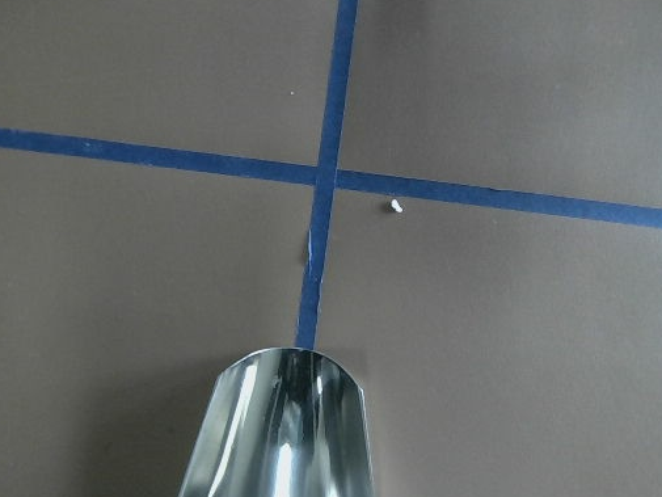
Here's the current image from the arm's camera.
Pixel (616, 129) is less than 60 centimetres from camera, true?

Yep.

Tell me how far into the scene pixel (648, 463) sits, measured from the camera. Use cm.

30.9

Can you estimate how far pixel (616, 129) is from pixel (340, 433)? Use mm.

215

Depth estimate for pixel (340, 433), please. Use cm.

30.4

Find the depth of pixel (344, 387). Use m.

0.309

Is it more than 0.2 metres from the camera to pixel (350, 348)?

Yep.

